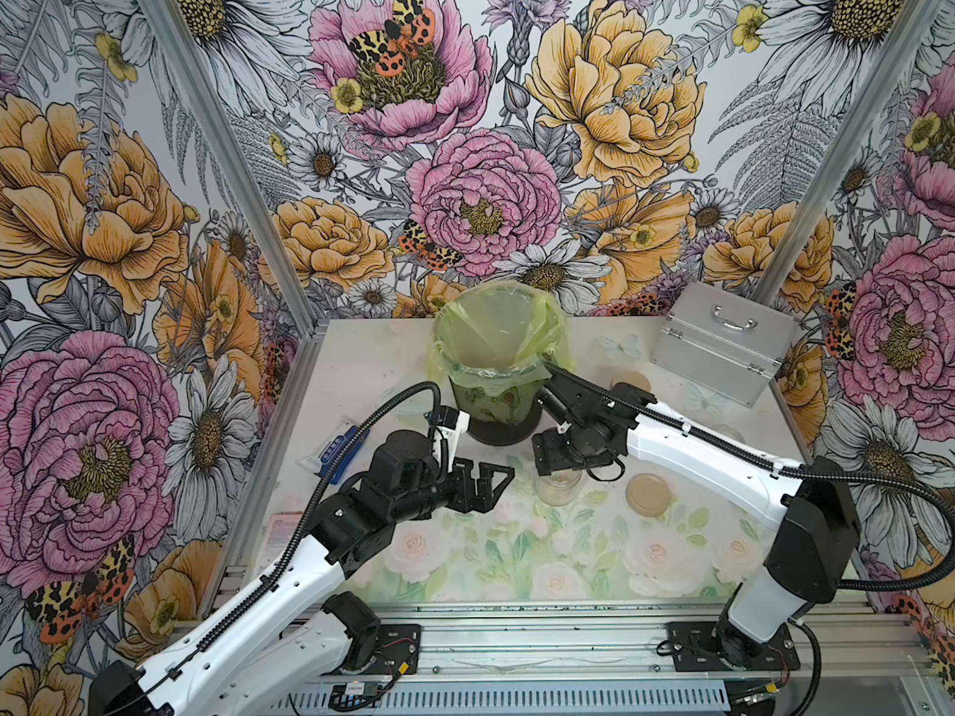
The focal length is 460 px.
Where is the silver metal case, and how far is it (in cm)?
(731, 344), 98.4 cm
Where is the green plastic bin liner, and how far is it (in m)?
(500, 338), 0.941 m
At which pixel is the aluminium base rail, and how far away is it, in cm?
(587, 658), 74.7 cm
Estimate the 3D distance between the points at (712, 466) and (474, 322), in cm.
55.0
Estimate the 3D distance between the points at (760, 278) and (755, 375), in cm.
33.0
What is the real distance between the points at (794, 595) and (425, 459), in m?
0.43
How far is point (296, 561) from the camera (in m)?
0.50
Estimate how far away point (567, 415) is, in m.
0.65
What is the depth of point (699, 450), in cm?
51.2
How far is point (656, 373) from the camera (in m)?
1.15
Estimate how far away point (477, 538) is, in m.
0.87
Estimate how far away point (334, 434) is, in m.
0.98
